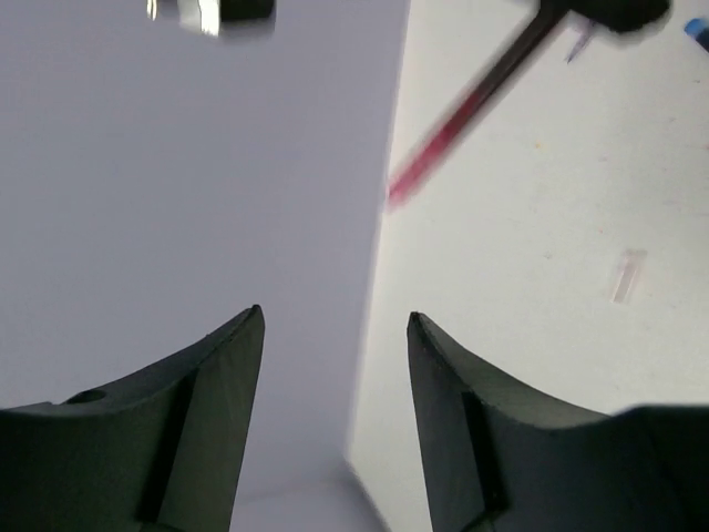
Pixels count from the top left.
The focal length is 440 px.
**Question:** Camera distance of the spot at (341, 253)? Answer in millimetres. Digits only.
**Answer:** 710

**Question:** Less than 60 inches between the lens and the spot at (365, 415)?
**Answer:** Yes

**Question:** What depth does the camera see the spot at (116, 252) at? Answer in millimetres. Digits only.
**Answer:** 565

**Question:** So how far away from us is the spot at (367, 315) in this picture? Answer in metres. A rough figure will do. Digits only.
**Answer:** 0.72

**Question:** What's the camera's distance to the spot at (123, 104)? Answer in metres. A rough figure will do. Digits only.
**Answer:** 0.52

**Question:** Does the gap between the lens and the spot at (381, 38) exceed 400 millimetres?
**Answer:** Yes

